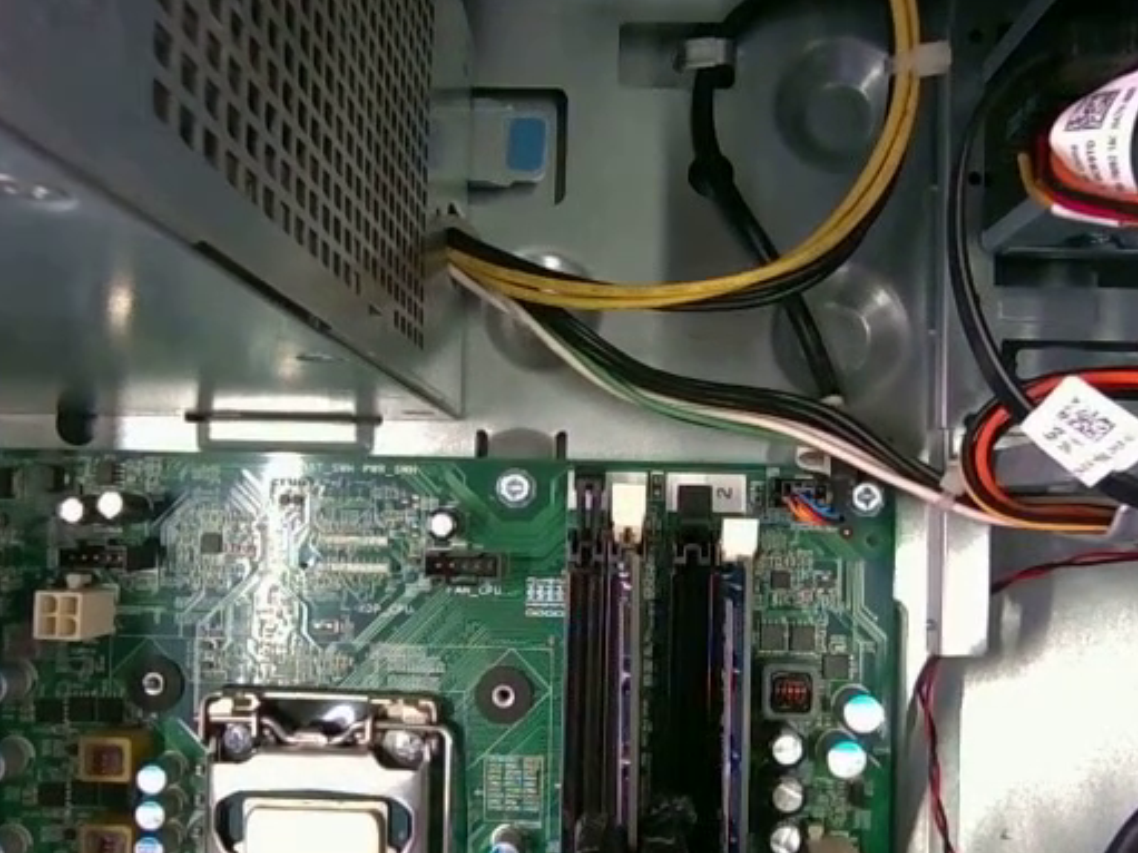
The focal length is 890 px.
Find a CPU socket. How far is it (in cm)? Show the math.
Position in the image: (330, 785)
Endpoints: (206, 846), (451, 844)
Apparent span = √((451 − 206)² + (846 − 844)²) = 245 px
Actual span ≈ 5.0 cm
Depth = focal length × actual span / apparent span = 890 × 5.0 / 245 = 18.2 cm
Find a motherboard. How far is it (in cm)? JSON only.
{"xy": [217, 716], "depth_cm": 18.3}
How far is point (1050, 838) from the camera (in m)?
0.195
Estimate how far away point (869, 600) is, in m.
0.182
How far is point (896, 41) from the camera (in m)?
0.134
